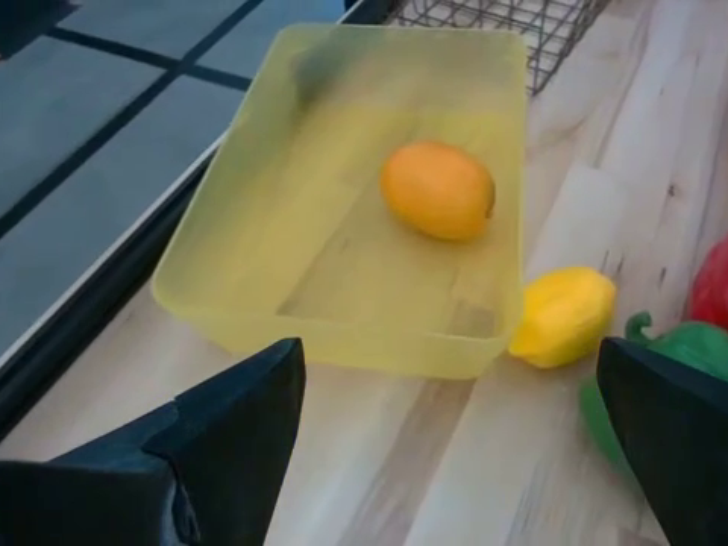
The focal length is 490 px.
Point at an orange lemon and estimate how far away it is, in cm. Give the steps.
Position in the image: (437, 191)
Opposite edges: (381, 171), (492, 208)
Span in pixels = √((492 − 381)² + (208 − 171)²) = 117 px
Actual span ≈ 7.4 cm
Depth = focal length × actual span ÷ span in pixels = 490 × 7.4 ÷ 117 = 31.0 cm
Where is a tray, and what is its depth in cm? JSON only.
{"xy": [357, 181], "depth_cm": 37.4}
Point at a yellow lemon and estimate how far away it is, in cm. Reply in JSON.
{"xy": [561, 316], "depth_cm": 25.4}
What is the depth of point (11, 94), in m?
1.92
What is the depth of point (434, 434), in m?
0.27
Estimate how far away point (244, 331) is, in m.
0.26
